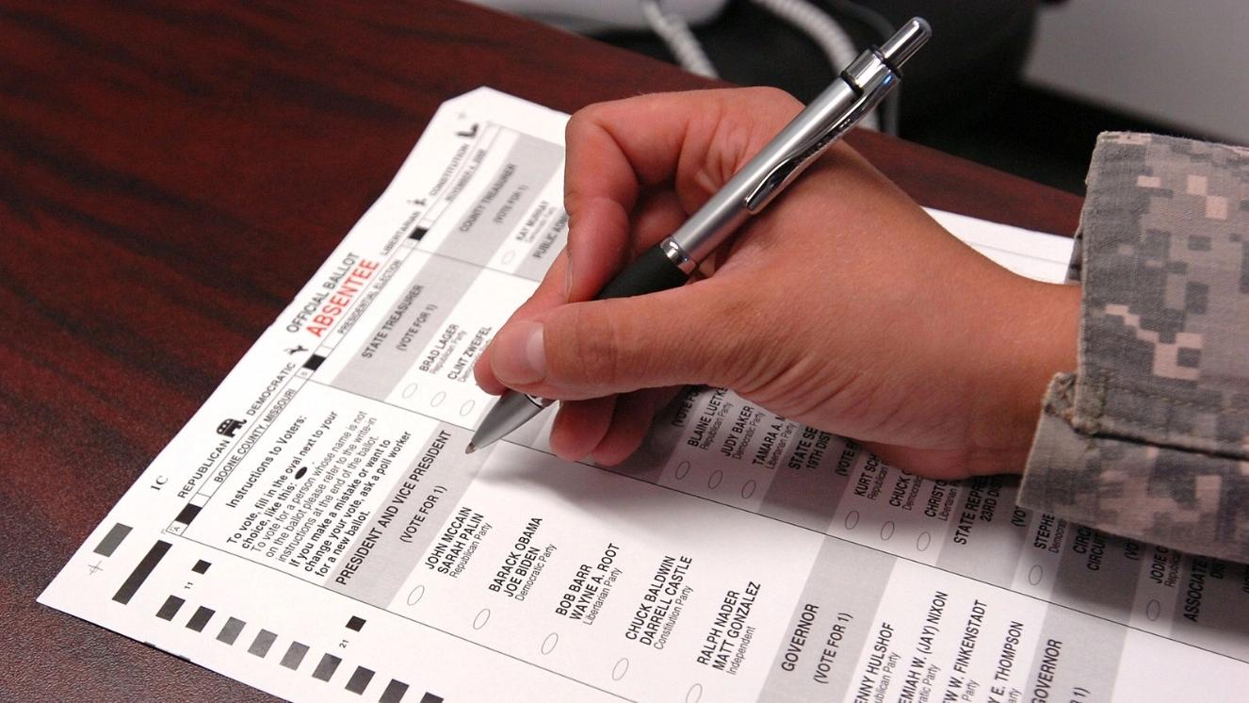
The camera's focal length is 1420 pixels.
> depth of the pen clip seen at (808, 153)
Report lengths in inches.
Its depth is about 11.9 inches.
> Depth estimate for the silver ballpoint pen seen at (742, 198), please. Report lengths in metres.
Approximately 0.304 metres.
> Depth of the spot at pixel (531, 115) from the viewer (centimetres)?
Depth: 39.4 centimetres.
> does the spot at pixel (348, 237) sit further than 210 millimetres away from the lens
Yes.
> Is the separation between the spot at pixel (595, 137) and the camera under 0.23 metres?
No.
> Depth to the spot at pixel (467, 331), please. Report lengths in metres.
Depth: 0.345 metres.
